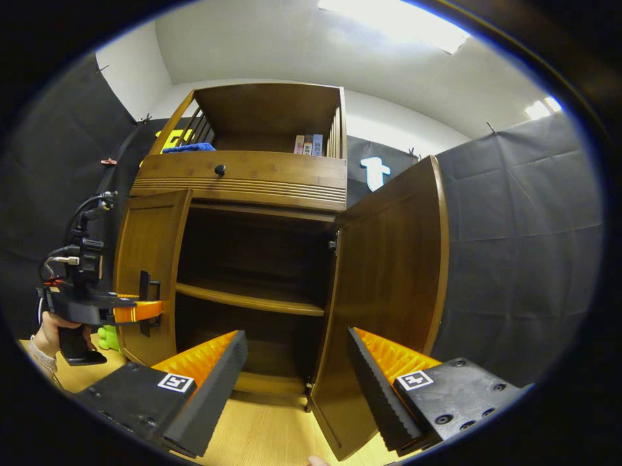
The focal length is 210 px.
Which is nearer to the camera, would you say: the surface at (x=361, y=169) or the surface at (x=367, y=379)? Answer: surface at (x=367, y=379)
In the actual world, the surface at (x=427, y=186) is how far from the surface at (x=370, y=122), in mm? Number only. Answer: 1809
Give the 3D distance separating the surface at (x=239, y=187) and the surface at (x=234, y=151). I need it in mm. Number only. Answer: 123
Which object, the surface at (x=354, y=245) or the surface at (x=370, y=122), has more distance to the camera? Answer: surface at (x=370, y=122)
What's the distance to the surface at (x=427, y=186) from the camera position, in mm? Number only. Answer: 162
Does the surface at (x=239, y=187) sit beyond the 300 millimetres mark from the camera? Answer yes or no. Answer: yes
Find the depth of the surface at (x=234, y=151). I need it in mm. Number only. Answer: 463
